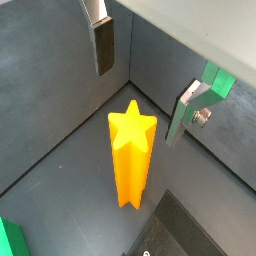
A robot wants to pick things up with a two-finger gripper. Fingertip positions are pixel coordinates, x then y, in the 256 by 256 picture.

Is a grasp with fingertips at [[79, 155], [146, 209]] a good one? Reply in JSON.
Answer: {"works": false, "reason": "slips"}

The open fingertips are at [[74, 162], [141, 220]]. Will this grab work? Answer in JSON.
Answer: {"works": false, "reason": "misses"}

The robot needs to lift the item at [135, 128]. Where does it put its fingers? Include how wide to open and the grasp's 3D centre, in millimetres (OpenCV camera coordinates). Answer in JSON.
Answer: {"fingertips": [[100, 141], [162, 146]], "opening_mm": 75, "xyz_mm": [8, 14, 189]}

